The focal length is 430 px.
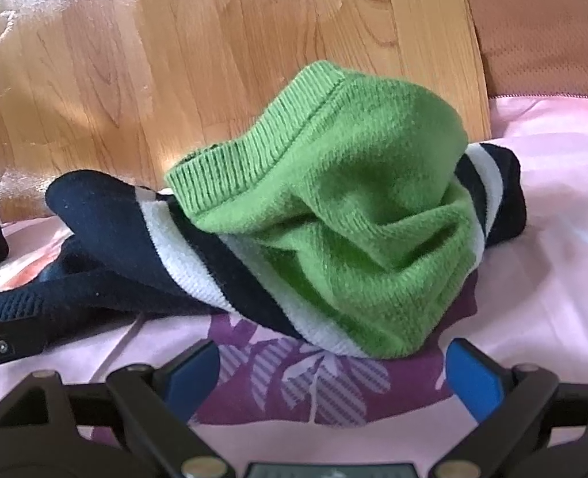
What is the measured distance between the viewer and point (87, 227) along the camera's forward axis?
0.242 meters

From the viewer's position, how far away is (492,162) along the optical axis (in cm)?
21.5

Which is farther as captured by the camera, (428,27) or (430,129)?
(428,27)

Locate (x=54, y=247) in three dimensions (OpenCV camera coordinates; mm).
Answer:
(-281, 7, 442)

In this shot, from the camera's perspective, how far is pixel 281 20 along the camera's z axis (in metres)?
0.450

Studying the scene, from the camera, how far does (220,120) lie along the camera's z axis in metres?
0.519

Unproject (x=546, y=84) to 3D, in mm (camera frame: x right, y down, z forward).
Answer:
(281, -180, 399)

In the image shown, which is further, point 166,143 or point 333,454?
point 166,143

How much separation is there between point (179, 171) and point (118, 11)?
426 mm

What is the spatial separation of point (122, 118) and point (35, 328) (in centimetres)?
39.6

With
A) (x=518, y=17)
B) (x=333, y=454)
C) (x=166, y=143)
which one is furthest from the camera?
(x=166, y=143)

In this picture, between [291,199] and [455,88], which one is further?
[455,88]

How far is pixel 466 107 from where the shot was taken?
429 mm

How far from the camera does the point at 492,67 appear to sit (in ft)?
1.340

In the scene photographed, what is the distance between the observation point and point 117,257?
22.5 cm

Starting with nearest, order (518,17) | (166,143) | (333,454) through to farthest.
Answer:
1. (333,454)
2. (518,17)
3. (166,143)

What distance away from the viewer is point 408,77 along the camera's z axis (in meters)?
0.441

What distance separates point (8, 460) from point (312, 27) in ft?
1.599

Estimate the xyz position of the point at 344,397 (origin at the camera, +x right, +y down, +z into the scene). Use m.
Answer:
(0.019, 0.062, 0.157)

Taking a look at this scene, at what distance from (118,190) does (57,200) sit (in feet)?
0.174

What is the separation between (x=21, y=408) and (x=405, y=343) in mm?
133

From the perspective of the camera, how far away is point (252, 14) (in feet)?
1.489

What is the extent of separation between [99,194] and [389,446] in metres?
0.222
